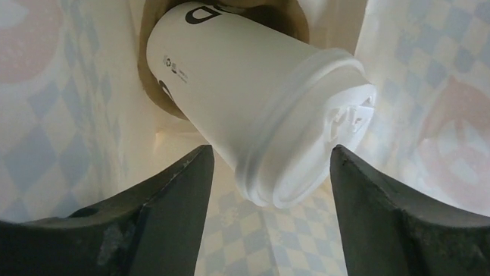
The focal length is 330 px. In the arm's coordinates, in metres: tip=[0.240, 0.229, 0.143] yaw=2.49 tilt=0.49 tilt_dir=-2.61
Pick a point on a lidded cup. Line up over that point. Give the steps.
Lidded cup: at (242, 82)
Going straight down, the gripper lands at: (268, 144)
Gap right in the picture ≈ -0.008 m
Gap up in the picture ≈ 0.023 m
Picture right, in the arm's axes = (cos(yaw), sin(yaw)) = (cos(2.49), sin(2.49)) = (-0.795, 0.606)
Picture up, in the arm's axes = (-sin(yaw), cos(yaw)) = (-0.606, -0.795)
Move = gap right · picture right + gap up · picture up = -0.008 · (-0.795, 0.606) + 0.023 · (-0.606, -0.795) = (-0.008, -0.023) m
Goal = tip + move = (0.240, 0.229) + (-0.008, -0.023) = (0.232, 0.206) m
Length of the move = √((-0.008)² + (-0.023)²) = 0.024 m
Lined up already (within 0.02 m)? 0.024 ≥ 0.02, so no
